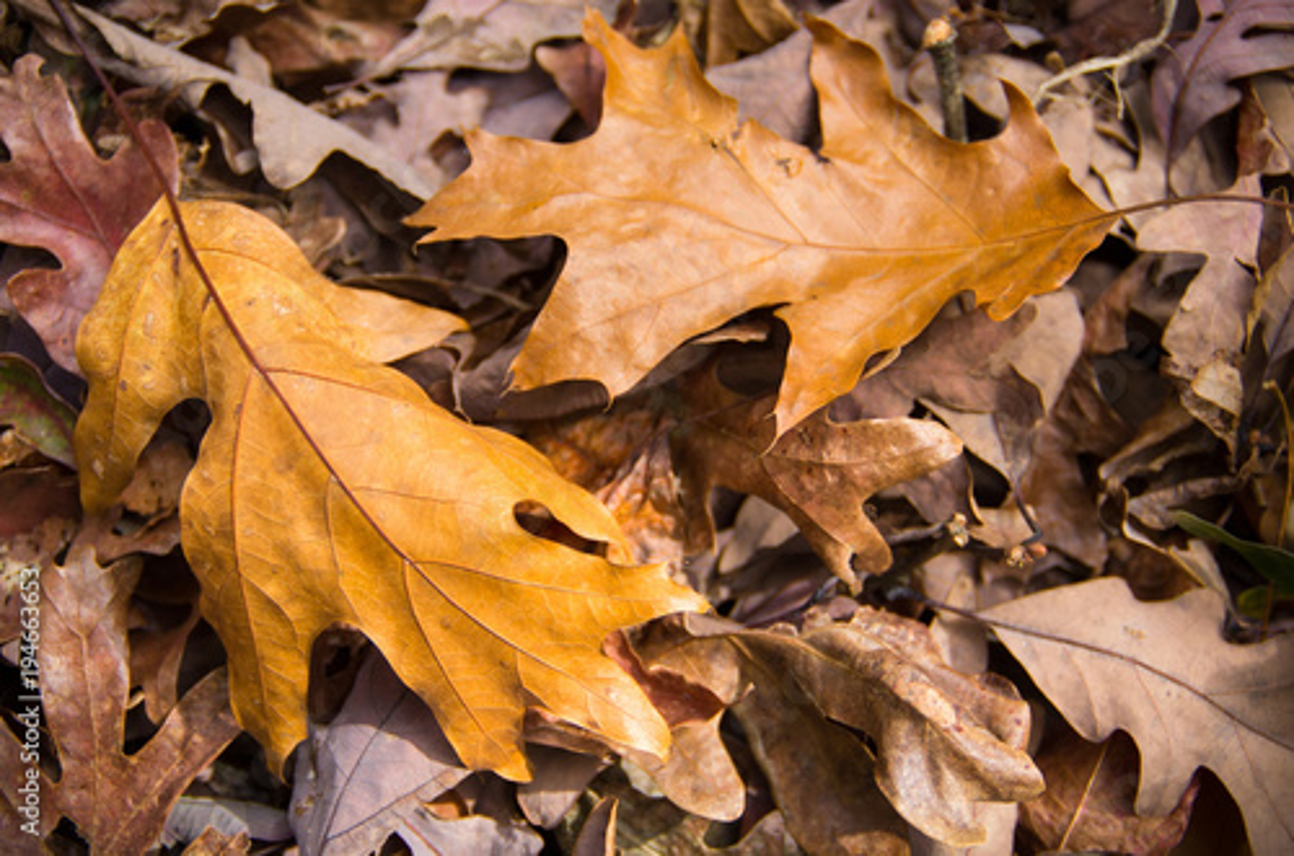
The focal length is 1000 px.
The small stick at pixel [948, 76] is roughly 0.5 cm across.
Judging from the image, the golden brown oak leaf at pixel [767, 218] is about 13.6 cm long.
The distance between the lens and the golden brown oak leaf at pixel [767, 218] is 19.5 cm.
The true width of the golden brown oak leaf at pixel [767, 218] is 7.9 cm.
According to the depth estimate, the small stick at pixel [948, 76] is 21.4 cm from the camera.
